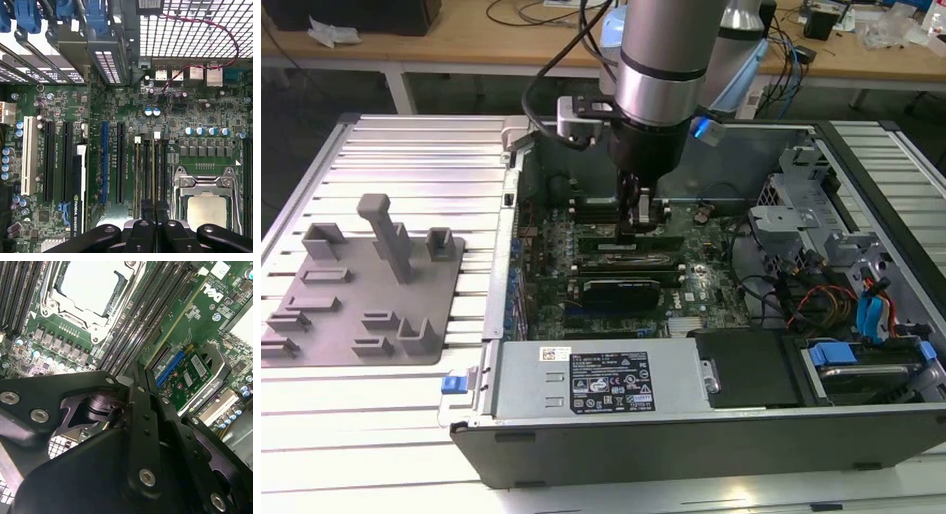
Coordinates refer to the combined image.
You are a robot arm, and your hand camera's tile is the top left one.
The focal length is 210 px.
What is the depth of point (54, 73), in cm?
20.3
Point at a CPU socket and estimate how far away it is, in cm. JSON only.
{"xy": [204, 202], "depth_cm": 22.9}
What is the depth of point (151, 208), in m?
0.148
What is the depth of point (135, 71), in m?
0.238
